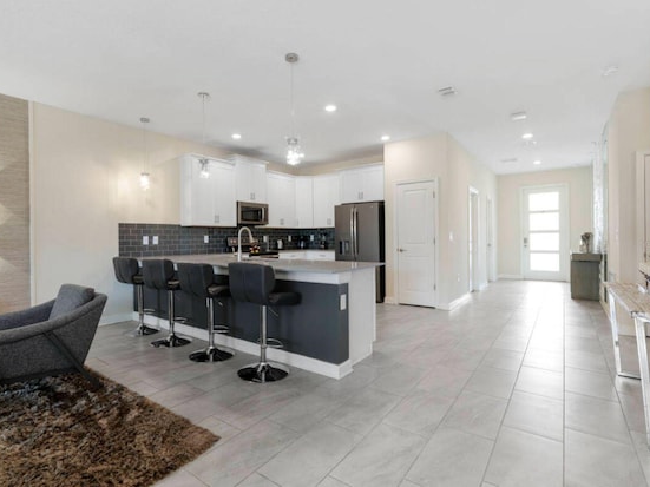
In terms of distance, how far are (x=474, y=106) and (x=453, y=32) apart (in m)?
1.86

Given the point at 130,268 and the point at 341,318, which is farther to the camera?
the point at 130,268

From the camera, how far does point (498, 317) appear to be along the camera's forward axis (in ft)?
17.1

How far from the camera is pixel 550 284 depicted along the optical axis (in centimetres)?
863

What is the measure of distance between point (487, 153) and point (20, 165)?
7.61m

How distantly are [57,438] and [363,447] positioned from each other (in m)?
1.83

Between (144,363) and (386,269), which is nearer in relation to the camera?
(144,363)

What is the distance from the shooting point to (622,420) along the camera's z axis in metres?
2.36

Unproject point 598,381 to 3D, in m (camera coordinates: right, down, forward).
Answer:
(2.22, 1.12, 2.97)

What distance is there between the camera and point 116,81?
138 inches

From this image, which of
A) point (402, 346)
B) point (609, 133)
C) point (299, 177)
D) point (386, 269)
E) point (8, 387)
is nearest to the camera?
point (8, 387)

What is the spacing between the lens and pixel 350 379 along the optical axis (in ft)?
9.72

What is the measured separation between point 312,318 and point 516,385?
1.73 meters

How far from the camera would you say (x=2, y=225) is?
12.1 feet

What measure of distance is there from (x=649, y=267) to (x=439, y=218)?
2.90 metres

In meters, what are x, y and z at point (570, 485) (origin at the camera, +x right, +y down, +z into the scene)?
(1.18, 1.17, 1.75)

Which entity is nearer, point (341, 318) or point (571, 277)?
point (341, 318)

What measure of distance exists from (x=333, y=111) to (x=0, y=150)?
12.7 feet

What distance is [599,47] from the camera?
3.20 m

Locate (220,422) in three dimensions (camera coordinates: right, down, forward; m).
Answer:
(-0.69, 1.17, 2.24)

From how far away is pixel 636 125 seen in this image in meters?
4.07

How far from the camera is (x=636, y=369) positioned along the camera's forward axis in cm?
316

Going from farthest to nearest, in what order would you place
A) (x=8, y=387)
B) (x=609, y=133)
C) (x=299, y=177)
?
(x=299, y=177) > (x=609, y=133) > (x=8, y=387)
